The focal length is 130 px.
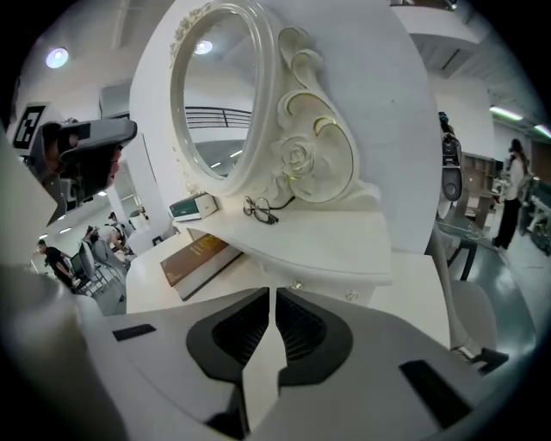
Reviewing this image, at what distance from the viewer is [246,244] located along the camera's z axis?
7.62 inches

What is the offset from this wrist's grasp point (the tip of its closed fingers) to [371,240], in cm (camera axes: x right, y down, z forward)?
(11.6, -3.4, 1.7)

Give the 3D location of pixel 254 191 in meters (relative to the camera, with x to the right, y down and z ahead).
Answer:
(-0.048, -0.080, 0.321)

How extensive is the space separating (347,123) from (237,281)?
0.357 meters

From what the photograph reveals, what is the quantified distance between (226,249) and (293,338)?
27.7 centimetres

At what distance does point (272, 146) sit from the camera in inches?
9.04

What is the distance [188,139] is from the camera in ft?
1.423

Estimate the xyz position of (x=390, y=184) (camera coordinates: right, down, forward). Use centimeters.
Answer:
(18.8, -6.2, 16.2)

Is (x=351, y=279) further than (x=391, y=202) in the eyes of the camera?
No

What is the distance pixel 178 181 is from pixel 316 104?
0.830m

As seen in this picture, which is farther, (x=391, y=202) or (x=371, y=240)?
(x=391, y=202)

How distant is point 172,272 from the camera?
0.247 m

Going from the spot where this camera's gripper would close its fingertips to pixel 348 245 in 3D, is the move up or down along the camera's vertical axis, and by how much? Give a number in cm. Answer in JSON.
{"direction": "up", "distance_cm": 2.9}

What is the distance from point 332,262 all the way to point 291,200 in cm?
17.6

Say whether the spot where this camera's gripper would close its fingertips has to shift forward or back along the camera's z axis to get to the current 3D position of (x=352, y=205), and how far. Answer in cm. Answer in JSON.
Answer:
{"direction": "forward", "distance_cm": 8.7}

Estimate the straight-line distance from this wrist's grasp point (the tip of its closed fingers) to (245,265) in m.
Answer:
0.214

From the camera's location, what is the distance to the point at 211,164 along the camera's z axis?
42.9 cm

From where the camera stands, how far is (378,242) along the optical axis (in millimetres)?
117

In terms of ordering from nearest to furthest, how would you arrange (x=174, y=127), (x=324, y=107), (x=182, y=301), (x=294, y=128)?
1. (x=324, y=107)
2. (x=294, y=128)
3. (x=182, y=301)
4. (x=174, y=127)

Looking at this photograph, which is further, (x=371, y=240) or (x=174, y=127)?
(x=174, y=127)

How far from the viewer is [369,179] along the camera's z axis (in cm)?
17.7

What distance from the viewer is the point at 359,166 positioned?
0.174 metres

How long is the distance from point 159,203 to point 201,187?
1435mm

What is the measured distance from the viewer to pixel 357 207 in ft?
0.622

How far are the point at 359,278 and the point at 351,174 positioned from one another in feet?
0.506

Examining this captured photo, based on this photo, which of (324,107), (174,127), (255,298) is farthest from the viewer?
(174,127)

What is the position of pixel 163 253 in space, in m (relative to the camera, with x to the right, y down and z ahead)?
(-0.510, 0.140, 0.490)
